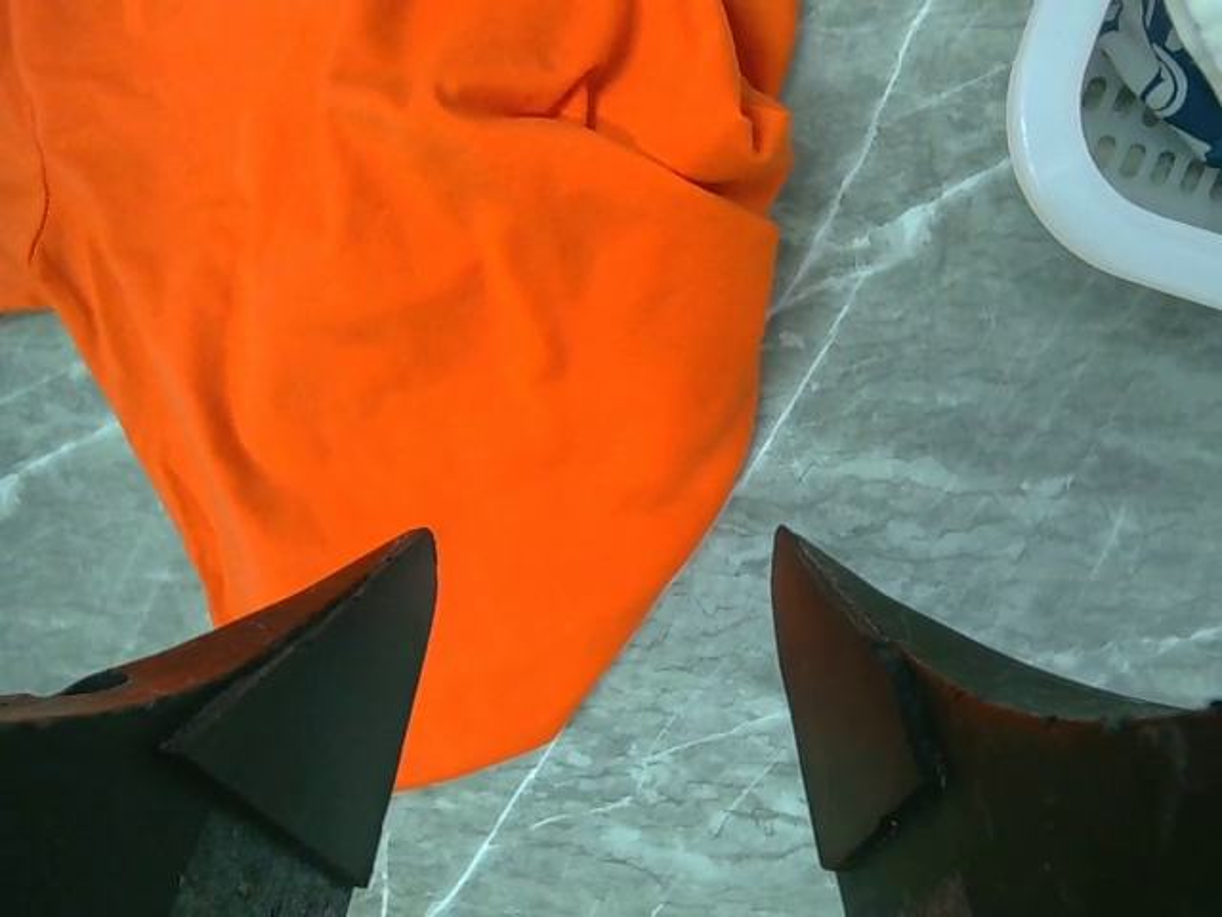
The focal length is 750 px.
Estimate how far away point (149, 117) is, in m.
0.277
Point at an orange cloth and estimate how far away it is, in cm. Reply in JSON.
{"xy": [442, 325], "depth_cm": 25.5}
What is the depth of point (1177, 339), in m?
0.251
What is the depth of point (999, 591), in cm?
27.3
